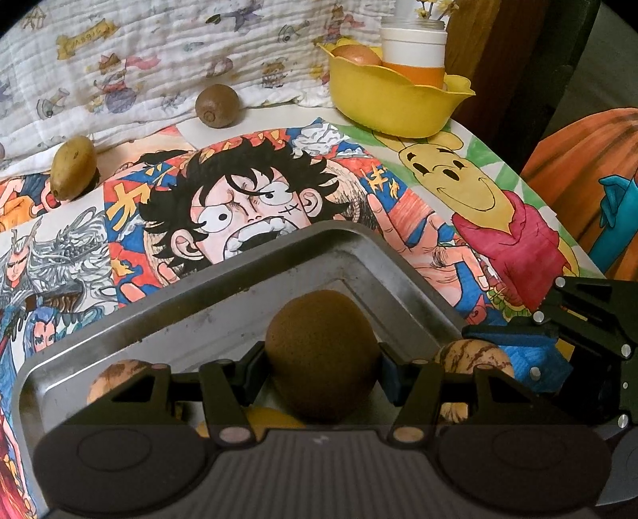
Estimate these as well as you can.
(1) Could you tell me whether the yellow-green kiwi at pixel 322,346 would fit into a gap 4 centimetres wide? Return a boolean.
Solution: False
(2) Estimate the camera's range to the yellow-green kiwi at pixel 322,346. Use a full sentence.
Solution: From where the picture was taken, the yellow-green kiwi at pixel 322,346 is about 12.9 centimetres away.
